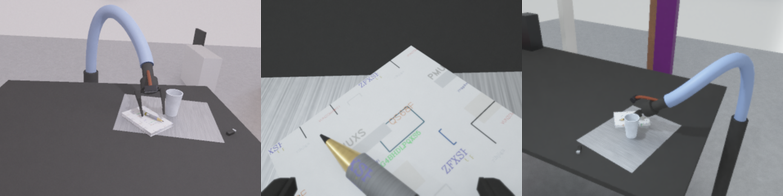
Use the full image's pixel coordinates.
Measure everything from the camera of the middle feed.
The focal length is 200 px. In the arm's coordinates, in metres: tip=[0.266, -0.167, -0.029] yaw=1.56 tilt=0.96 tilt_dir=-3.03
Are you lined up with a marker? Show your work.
Marker: pixel (366, 172)
Where the gripper would land if lowered straight down: (388, 183)
Offset right in the picture ≈ -0.010 m
Offset up in the picture ≈ 0.006 m
Picture right, in the arm's axes = (cos(yaw), sin(yaw)) = (cos(1.56), sin(1.56)) = (0.011, 1.000)
Picture up, in the arm's axes = (-sin(yaw), cos(yaw)) = (-1.000, 0.011)
Move = offset right × picture right + offset up × picture up = -0.010 × (0.011, 1.000) + 0.006 × (-1.000, 0.011) = (-0.006, -0.010) m
Goal = tip + move = (0.266, -0.167) + (-0.006, -0.010) = (0.260, -0.177) m
Distance to move = √((-0.006)² + (-0.010)²) = 0.012 m
Lined up (within 0.02 m)? 0.012 < 0.02, so yes
